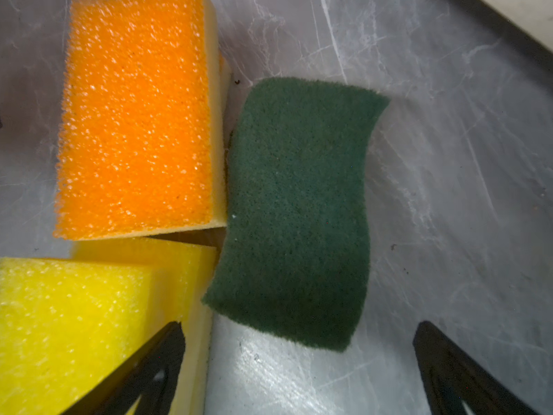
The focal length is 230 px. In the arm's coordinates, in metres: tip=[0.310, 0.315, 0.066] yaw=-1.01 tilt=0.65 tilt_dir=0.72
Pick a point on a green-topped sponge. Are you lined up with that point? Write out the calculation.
Green-topped sponge: pixel (298, 212)
Going straight down, the gripper lands at: (300, 331)
Gap right in the picture ≈ 0.000 m
Gap up in the picture ≈ 0.047 m
Picture right, in the arm's axes = (cos(yaw), sin(yaw)) = (cos(-1.01), sin(-1.01)) = (0.532, -0.847)
Picture up, in the arm's axes = (-sin(yaw), cos(yaw)) = (0.847, 0.532)
Move = gap right * picture right + gap up * picture up = 0.000 * (0.532, -0.847) + 0.047 * (0.847, 0.532) = (0.040, 0.025) m
Goal = tip + move = (0.310, 0.315) + (0.040, 0.025) = (0.350, 0.340) m
Distance to move = sqrt(0.040^2 + 0.025^2) = 0.047 m
Lined up (within 0.02 m)? 0.047 >= 0.02, so no
